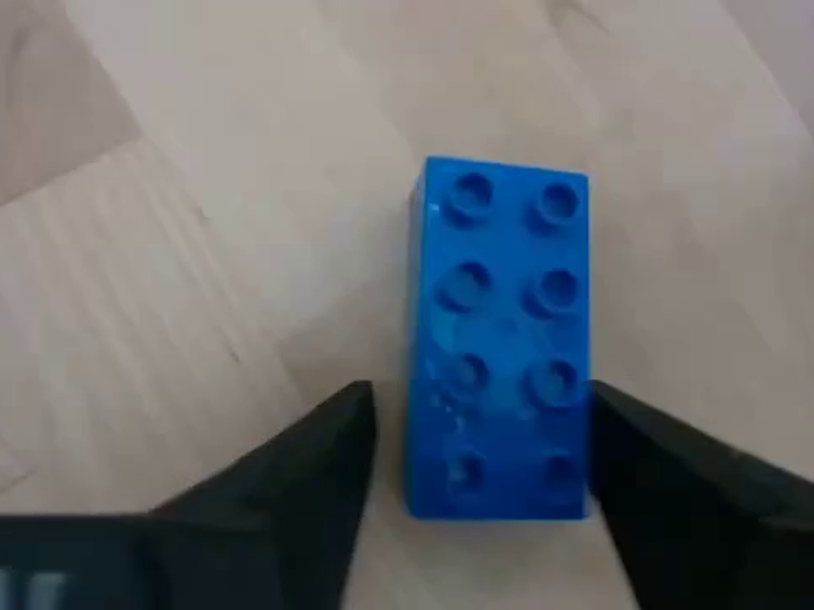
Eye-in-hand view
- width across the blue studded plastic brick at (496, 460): 3 cm
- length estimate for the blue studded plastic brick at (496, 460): 6 cm
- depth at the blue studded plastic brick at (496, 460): 9 cm
